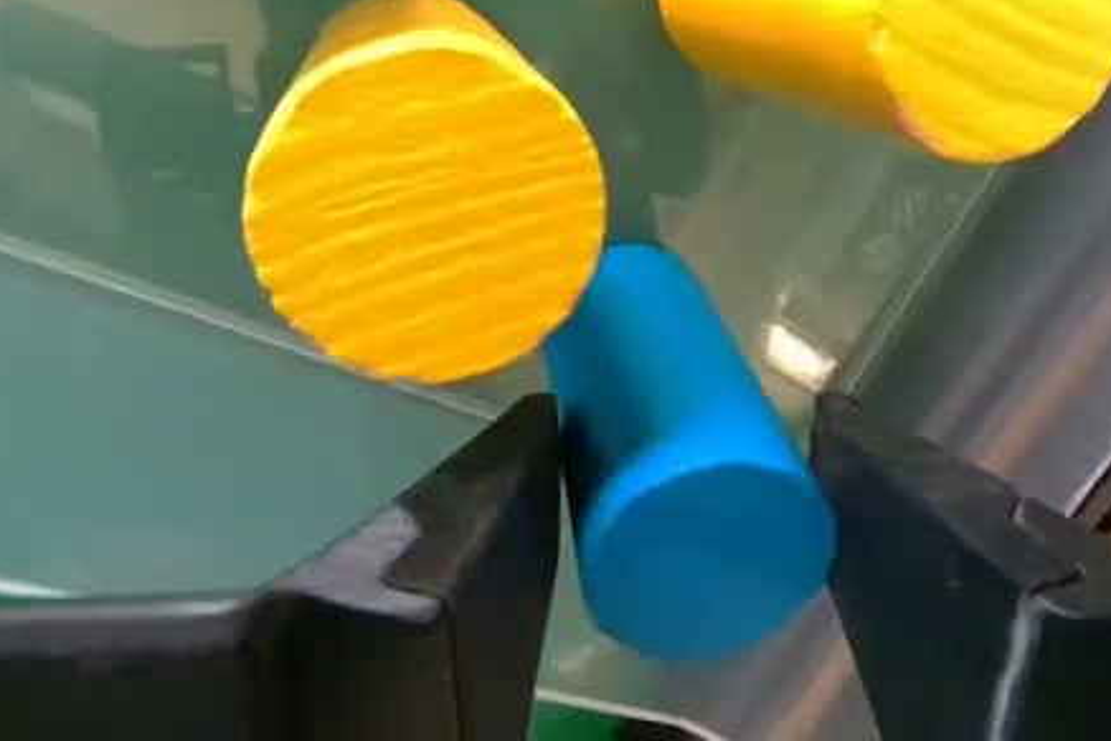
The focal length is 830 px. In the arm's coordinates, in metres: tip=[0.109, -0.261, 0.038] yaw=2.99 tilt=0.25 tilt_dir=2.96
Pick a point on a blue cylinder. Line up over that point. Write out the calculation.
Blue cylinder: at (681, 460)
Spot straight below the gripper: (697, 424)
Error right in the picture ≈ -0.010 m
Error up in the picture ≈ 0.010 m (measured in the arm's xy plane; from this camera angle, the point appears below the landing spot)
Picture right, in the arm's axes = (cos(yaw), sin(yaw)) = (cos(2.99), sin(2.99)) = (-0.989, 0.151)
Picture up, in the arm's axes = (-sin(yaw), cos(yaw)) = (-0.151, -0.989)
Move = error right · picture right + error up · picture up = -0.010 · (-0.989, 0.151) + 0.010 · (-0.151, -0.989) = (0.008, -0.011) m
Goal = tip + move = (0.109, -0.261) + (0.008, -0.011) = (0.117, -0.272) m
Length of the move = √(0.008² + (-0.011)²) = 0.014 m
Lined up before moving (within 0.02 m)? 0.014 < 0.02, so yes
